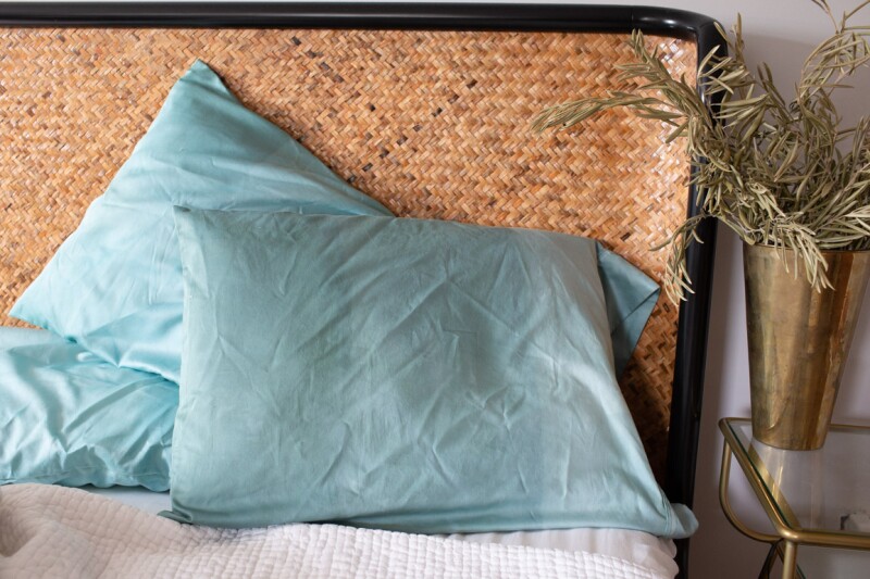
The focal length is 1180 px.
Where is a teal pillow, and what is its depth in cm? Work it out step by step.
Location: (401, 378)
Edges: (188, 339), (632, 426)
Size in the image = √((632 - 188)² + (426 - 339)²) = 452 px
Actual size ≈ 63.0 cm
Depth = focal length × actual size / size in the image = 1180 × 63.0 / 452 = 164.5 cm
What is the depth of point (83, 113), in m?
2.063
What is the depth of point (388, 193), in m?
1.995
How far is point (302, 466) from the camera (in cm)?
159.4
